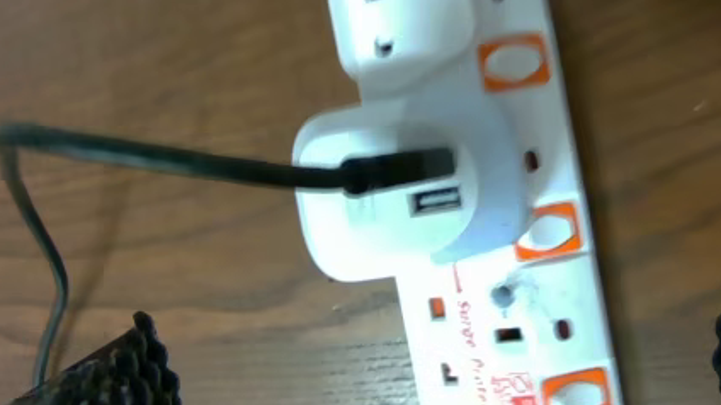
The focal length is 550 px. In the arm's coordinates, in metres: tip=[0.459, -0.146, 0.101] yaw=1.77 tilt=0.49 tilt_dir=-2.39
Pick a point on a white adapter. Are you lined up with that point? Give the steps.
White adapter: pixel (476, 235)
Where the gripper would land: (497, 264)
Offset right in the image ≈ 0.000 m
Offset up in the image ≈ 0.014 m
Image right, in the arm's axes = (cos(yaw), sin(yaw)) = (cos(1.77), sin(1.77)) = (-0.198, 0.980)
Image up, in the arm's axes = (-sin(yaw), cos(yaw)) = (-0.980, -0.198)
Move = offset right × image right + offset up × image up = 0.000 × (-0.198, 0.980) + 0.014 × (-0.980, -0.198) = (-0.014, -0.003) m
Goal = tip + move = (0.459, -0.146) + (-0.014, -0.003) = (0.445, -0.149) m
Distance to move = √((-0.014)² + (-0.003)²) = 0.014 m
Lined up (within 0.02 m)? 0.014 < 0.02, so yes
